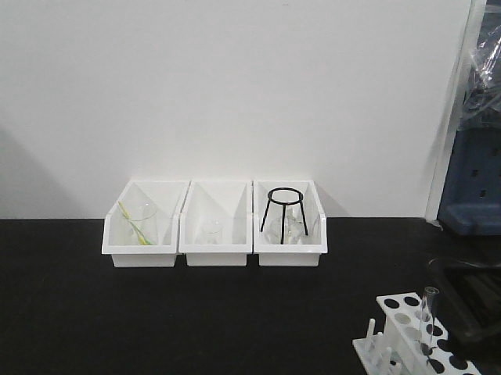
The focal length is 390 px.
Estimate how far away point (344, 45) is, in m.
0.861
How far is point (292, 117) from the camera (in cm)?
92.4
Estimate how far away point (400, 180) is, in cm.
100.2
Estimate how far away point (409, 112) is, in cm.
93.0
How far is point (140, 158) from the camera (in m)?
0.963
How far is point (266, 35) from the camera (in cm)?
84.8
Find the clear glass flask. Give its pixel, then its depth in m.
(293, 235), 0.910 m
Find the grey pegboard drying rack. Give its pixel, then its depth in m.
(470, 203), 0.984 m
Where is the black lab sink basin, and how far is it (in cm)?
(452, 283), 43.3 cm
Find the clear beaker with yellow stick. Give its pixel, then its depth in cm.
(143, 223), 98.9 cm
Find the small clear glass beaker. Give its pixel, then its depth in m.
(212, 228), 0.972 m
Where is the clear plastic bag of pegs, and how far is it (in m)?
(481, 108), 0.820 m
